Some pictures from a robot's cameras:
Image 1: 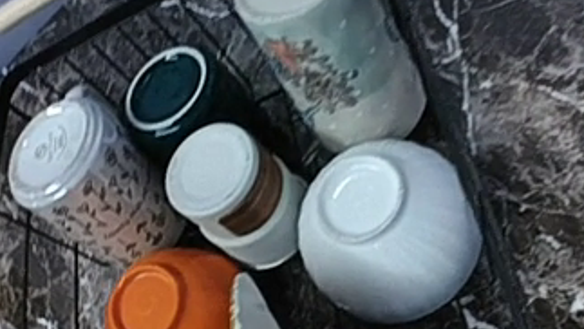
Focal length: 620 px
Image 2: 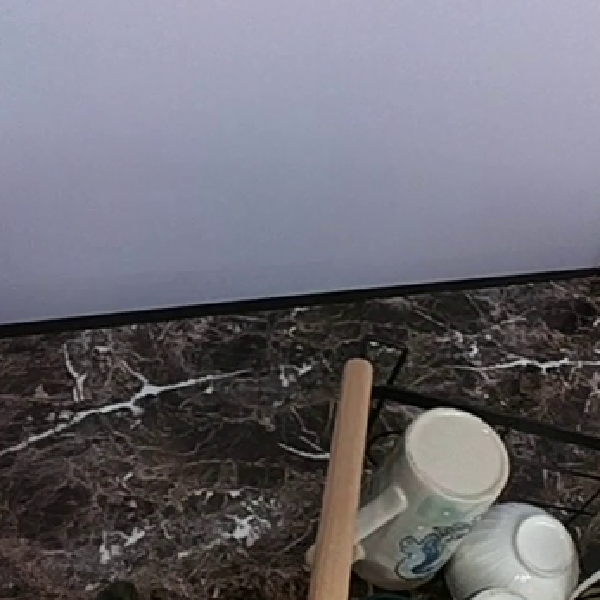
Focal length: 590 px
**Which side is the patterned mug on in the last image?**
Right

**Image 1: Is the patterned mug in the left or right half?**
Left

